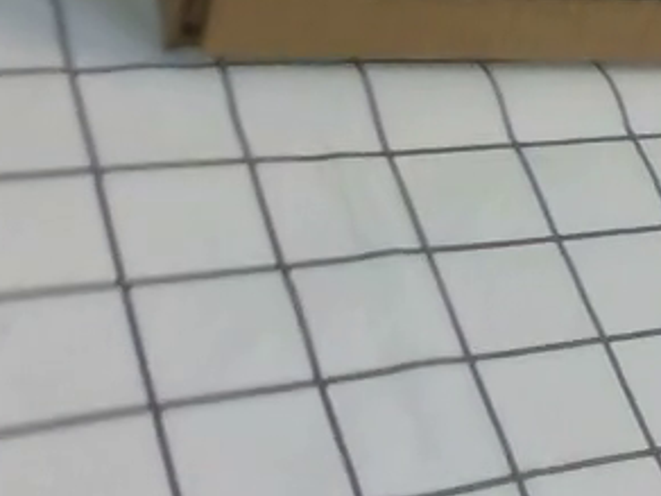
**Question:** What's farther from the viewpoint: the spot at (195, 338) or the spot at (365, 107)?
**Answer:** The spot at (365, 107) is further away.

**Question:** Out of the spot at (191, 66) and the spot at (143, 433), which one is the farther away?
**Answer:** The more distant is the spot at (191, 66).

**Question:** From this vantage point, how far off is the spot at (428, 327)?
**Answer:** It's about 39.4 centimeters away.

